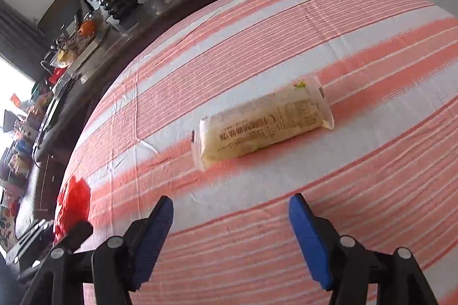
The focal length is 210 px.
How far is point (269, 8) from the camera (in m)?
0.225
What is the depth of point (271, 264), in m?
0.113
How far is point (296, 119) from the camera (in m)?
0.130
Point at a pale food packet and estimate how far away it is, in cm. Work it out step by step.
Position in the image: (264, 127)
Endpoints: (253, 99), (268, 146)
Span in pixels = √((268 - 253)² + (146 - 99)²) = 49 px
Physical span ≈ 3.3 cm
Distance = focal length × physical span / span in pixels = 210 × 3.3 / 49 = 14.1 cm
